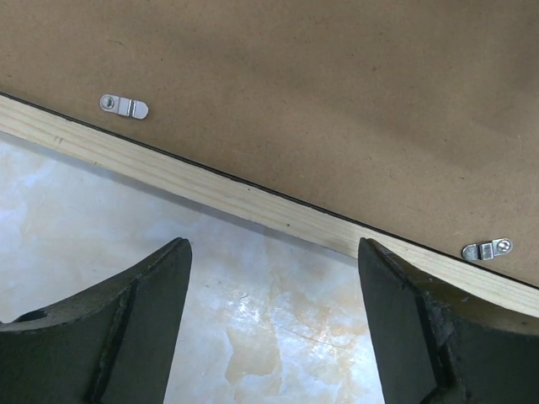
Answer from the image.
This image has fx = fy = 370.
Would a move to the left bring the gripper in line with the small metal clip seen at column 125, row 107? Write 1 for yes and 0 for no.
1

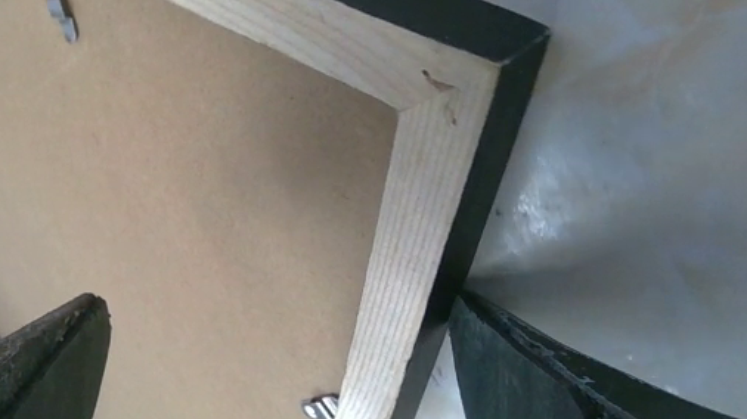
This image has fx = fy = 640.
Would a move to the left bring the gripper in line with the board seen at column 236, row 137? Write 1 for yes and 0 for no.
1

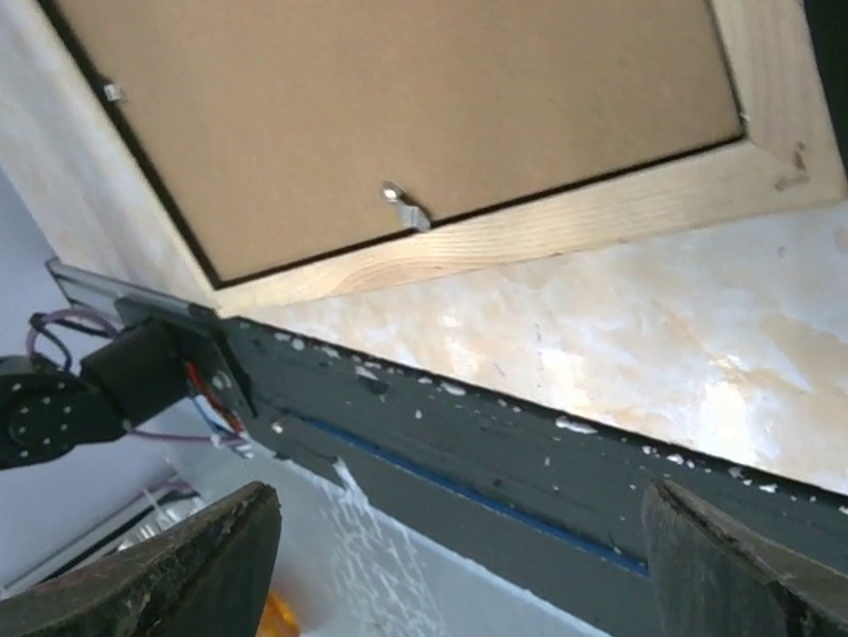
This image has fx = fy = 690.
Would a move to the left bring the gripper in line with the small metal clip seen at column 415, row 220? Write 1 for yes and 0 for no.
1

